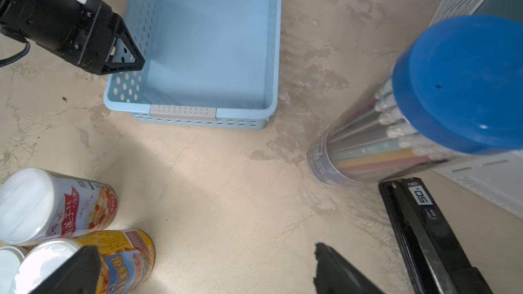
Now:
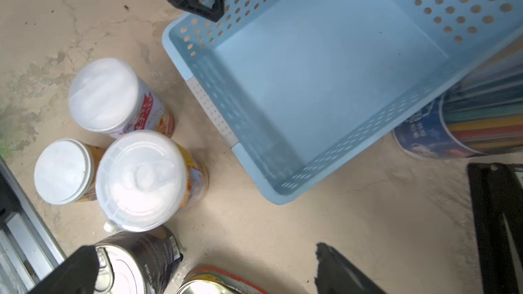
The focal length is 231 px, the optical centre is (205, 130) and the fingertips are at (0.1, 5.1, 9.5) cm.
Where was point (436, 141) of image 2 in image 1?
[335, 176]
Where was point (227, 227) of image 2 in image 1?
out of view
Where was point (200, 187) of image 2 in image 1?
[135, 268]
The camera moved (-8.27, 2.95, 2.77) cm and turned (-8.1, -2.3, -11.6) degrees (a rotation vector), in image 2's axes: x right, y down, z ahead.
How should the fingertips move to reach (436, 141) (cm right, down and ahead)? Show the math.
In image 1: (335, 176)
Lens distortion: small
Without the rotation = (335, 176) rotated by (8.1, 2.3, 11.6) degrees = (335, 169)
Shift in x = 335 - 436 = -101 px
Pixels from centre = 335 - 205 = 130 px
Depth = (focal length * move right - pixels from centre * move ahead) / shift = (231 * (-8.27) - 130 * 2.77) / (-101) = (-1910.37 - 360.1) / (-101) = -2270.47 / (-101) = 22.5 cm
Right of the camera = (x - centre x) * depth / focal length = (436 - 205) * 22.5 / 231 = 22.5 cm
Down from the camera = (y - centre y) * depth / focal length = (141 - 130) * 22.5 / 231 = 1.1 cm
From the fingertips = (right, down, depth) - fingertips = (22.5, 1.1, 22.5) - (0.1, 5.1, 9.5) = (22.4, -4.0, 13.0) cm
Is that point where the fingertips would close? no
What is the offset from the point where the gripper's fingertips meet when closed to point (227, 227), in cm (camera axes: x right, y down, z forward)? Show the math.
In image 1: out of view, so can't triangulate
Depth ~ 28.6 cm
Right of the camera ~ 2.8 cm
Down from the camera ~ 11.1 cm
From the fingertips = (right, down, depth) - fingertips = (2.8, 11.1, 28.6) - (0.1, 5.1, 9.5) = (2.7, 6.0, 19.1) cm
Is that point where the fingertips would close? no
